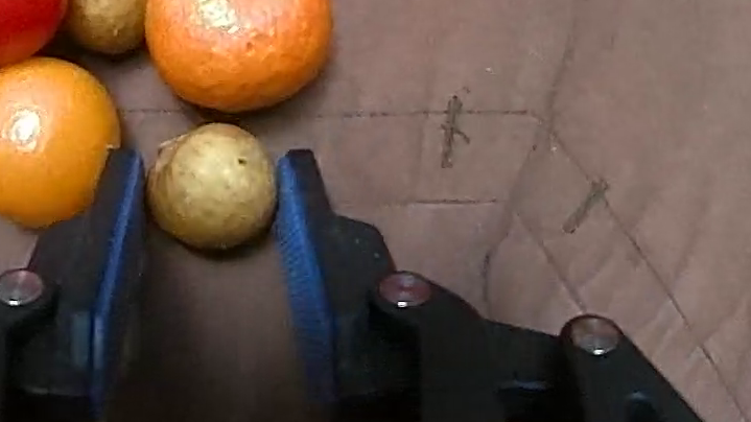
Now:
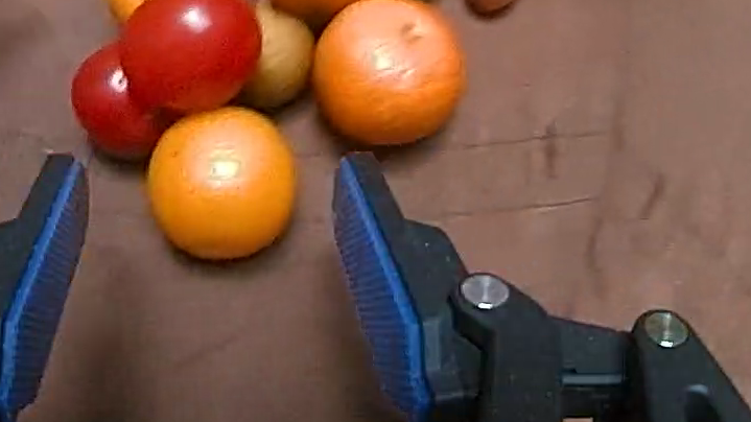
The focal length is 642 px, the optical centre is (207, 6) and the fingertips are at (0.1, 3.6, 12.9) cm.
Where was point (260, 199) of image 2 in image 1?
[58, 165]
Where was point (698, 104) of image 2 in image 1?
[676, 83]
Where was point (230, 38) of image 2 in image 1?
out of view
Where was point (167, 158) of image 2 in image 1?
out of view
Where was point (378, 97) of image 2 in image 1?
[197, 57]
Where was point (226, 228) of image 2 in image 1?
[22, 194]
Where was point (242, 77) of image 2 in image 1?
[49, 27]
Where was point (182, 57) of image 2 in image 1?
out of view
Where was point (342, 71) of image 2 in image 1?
[161, 22]
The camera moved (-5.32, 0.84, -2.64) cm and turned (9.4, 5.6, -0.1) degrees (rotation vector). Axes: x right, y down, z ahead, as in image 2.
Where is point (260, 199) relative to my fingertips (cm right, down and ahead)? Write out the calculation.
Match in image 1: (58, 165)
Lens distortion: small
With the camera's turn undone = (58, 165) rotated by (-9.4, -5.6, 0.1) degrees = (-21, 289)
Parallax in x = -21 - 260 = -281 px
Pixels from centre = -21 - 207 = -228 px
Depth = (focal length * move right - pixels from centre * move ahead) / parallax = (642 * (-5.32) - (-228) * (-2.64)) / (-281) = (-3415.44 - 601.92) / (-281) = -4017.36 / (-281) = 14.3 cm
Right of the camera ~ 1.2 cm
Down from the camera ~ 4.5 cm
From the fingertips = (right, down, depth) - fingertips = (1.2, 4.5, 14.3) - (0.1, 3.6, 12.9) = (1.1, 0.9, 1.4) cm
Would the fingertips close on that exact spot? maybe
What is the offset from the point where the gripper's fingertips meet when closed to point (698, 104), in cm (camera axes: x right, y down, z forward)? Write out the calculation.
Match in image 1: (676, 83)
Lens distortion: too large to triangulate
Depth ~ 15.0 cm
Right of the camera ~ 14.8 cm
Down from the camera ~ 3.0 cm
From the fingertips = (right, down, depth) - fingertips = (14.8, 3.0, 15.0) - (0.1, 3.6, 12.9) = (14.7, -0.6, 2.1) cm
Would the fingertips close on that exact spot? no
